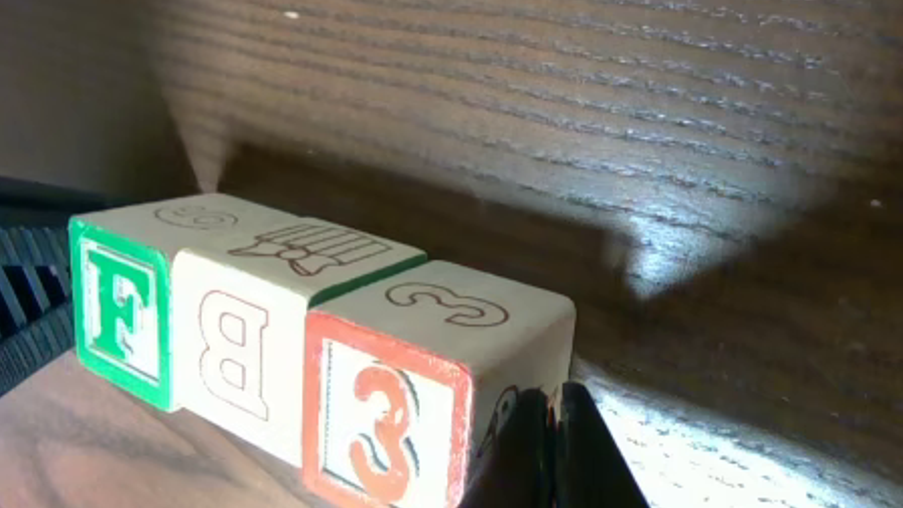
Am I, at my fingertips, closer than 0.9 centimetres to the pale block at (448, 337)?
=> no
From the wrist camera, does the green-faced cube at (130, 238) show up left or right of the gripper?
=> It's left for the green-faced cube at (130, 238).
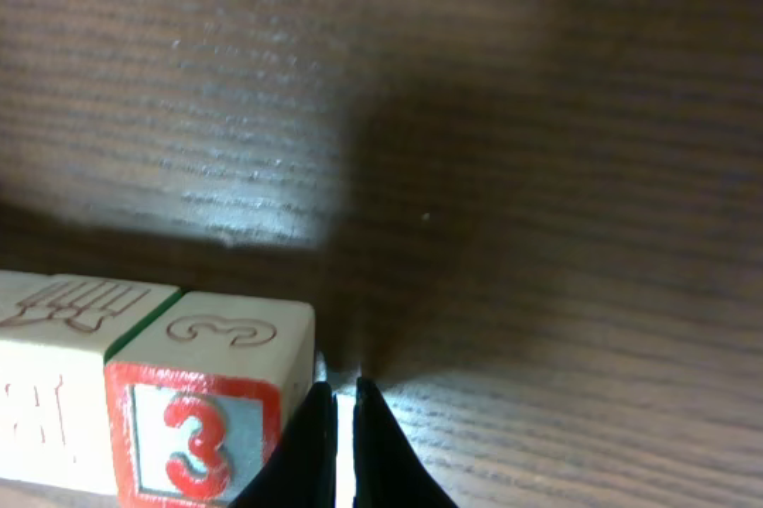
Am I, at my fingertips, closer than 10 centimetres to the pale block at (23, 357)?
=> yes
